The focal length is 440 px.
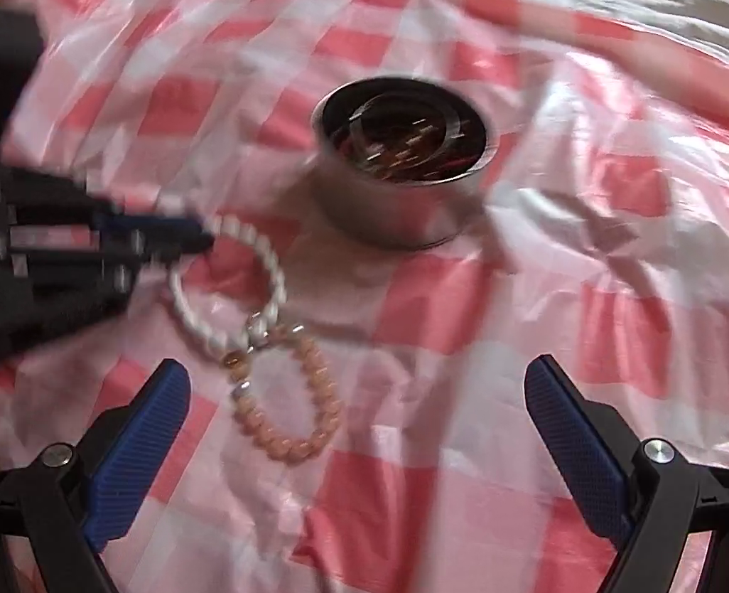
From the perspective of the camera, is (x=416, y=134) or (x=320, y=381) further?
(x=416, y=134)

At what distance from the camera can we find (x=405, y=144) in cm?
23.6

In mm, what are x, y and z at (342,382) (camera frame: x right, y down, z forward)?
(-10, 39, 195)

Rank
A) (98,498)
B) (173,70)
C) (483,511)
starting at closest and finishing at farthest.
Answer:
1. (98,498)
2. (483,511)
3. (173,70)

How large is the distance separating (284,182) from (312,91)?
8.7 centimetres

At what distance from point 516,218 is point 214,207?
6.85 inches

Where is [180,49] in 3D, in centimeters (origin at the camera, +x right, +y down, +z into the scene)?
(-16.7, -21.9, 32.3)

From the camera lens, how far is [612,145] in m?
0.247

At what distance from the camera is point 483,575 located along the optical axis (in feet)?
0.449

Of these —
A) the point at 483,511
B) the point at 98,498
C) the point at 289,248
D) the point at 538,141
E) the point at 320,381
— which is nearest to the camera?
the point at 98,498

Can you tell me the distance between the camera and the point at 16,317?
0.103m

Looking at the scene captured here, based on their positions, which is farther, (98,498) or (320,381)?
(320,381)

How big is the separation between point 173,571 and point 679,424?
238 mm

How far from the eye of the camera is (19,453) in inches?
6.20

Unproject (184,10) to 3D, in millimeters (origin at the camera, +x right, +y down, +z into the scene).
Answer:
(-189, -292, 355)

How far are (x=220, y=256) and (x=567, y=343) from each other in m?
0.182

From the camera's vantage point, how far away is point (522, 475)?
0.156 metres

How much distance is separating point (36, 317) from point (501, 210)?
22.2cm

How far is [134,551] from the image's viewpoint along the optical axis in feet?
0.477

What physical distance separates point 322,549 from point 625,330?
0.171 metres

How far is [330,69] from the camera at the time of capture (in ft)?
0.989

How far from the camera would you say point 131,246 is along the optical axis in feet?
0.546
